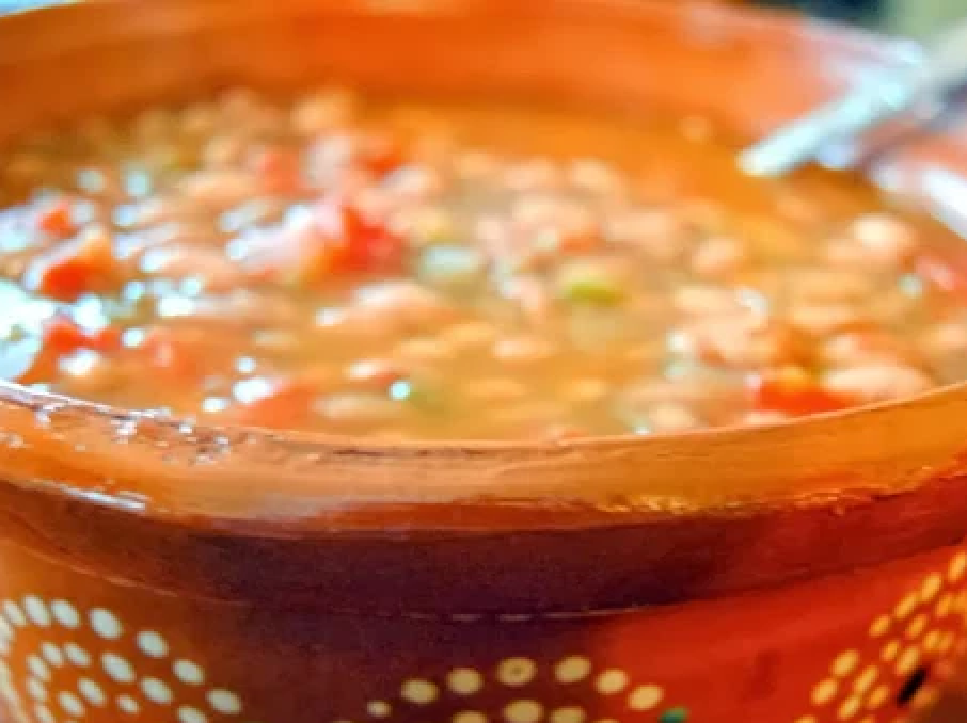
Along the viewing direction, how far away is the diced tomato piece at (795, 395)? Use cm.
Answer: 29.6 centimeters.
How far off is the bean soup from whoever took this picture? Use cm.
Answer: 33.1 centimeters.
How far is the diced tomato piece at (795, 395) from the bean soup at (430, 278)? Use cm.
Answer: 6.3 centimeters.
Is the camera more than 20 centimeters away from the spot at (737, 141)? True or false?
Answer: True.
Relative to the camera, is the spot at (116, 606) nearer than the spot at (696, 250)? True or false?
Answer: True.
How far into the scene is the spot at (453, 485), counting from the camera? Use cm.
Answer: 22.6 centimeters.
